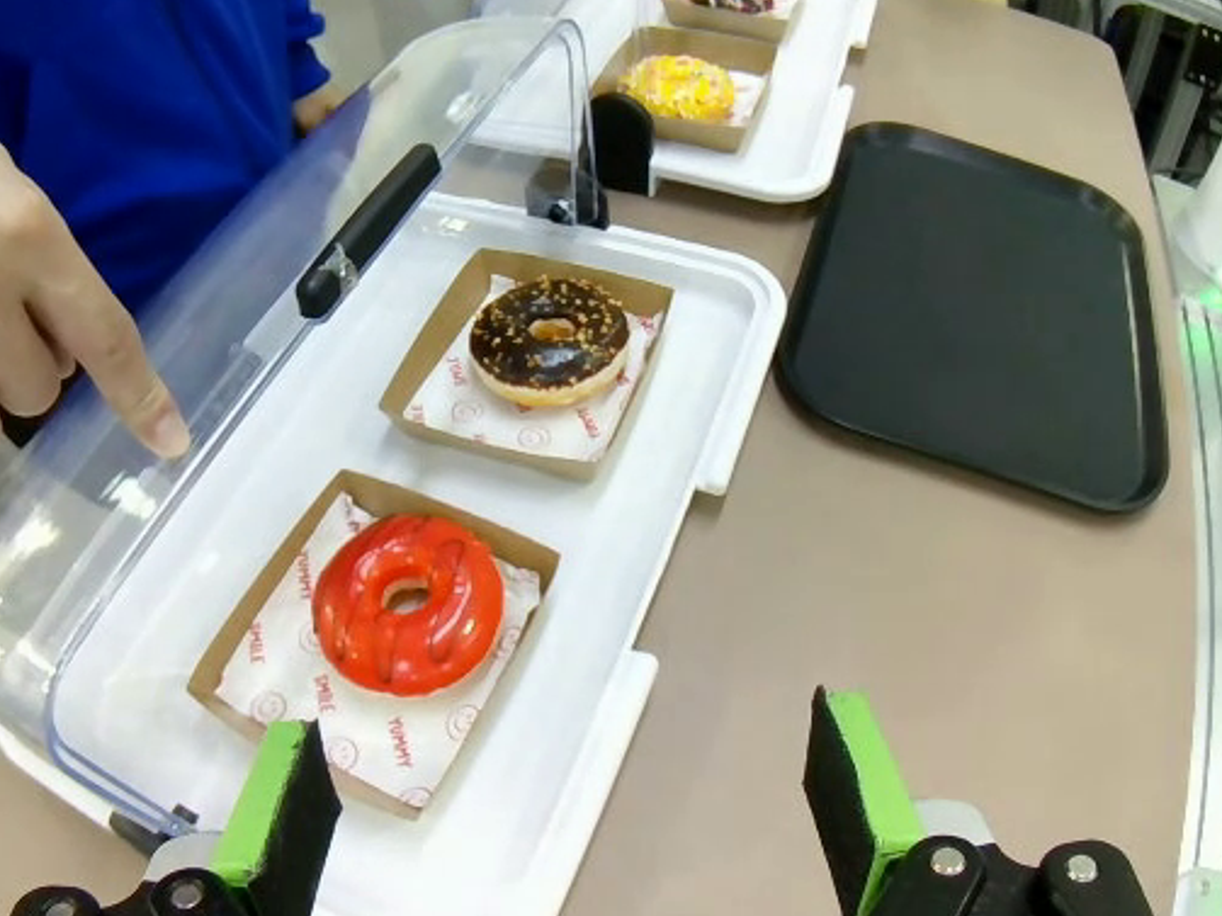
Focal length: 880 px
Input: How far off is the red glazed donut seen at (406, 654) from whoever took this picture? Report lengths in millimeters. Just the number.
Output: 386
Input: What's the actual width across the chocolate donut seen at (545, 341)? Report lengths in millimeters. Just the number.
Output: 92
Input: What's the minimum gripper opening that fits around the red glazed donut seen at (406, 654)? Report lengths in millimeters. Just the number.
Output: 90
Input: What's the distance between the red glazed donut seen at (406, 654) and the chocolate donut seen at (545, 341)? Report lengths in millimeters. Just the number.
Output: 208
Input: Find the distance between the black tray seen at (972, 317) and the camera. Report lengths in millimeters. Just the number.
Output: 531
